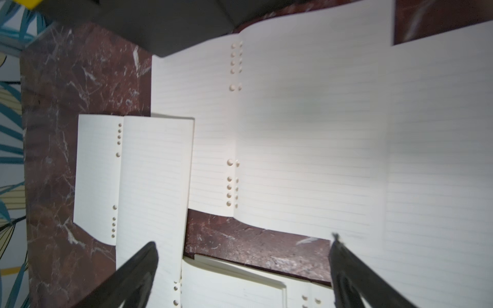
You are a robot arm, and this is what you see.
| left-right and up-down from the gripper axis to the notebook located at (343, 137) | right: 0.095 meters, up: 0.025 meters |
| the page located at (100, 136) horizontal side vs hand | left |
| end effector advance needed to reach the page located at (100, 136) | 0.236 meters |
| the notebook located at (343, 137) ahead of fingertips along the tool axis | 0.092 meters |
